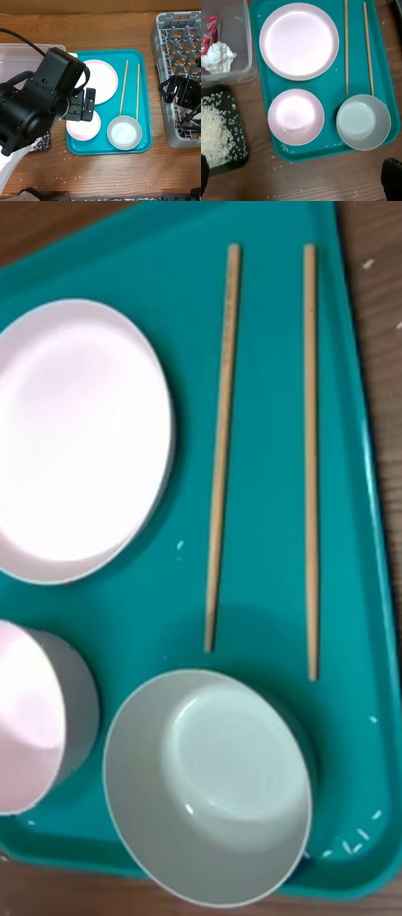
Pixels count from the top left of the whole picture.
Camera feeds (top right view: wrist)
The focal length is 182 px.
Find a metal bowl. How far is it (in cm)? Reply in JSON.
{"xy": [363, 121], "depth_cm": 43.2}
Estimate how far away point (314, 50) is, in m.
0.438
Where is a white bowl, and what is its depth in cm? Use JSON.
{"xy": [295, 116], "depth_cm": 41.8}
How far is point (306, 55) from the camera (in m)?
0.438
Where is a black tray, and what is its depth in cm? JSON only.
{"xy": [240, 156], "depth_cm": 42.2}
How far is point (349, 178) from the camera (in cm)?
43.0
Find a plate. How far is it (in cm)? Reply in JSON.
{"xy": [298, 41], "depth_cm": 43.9}
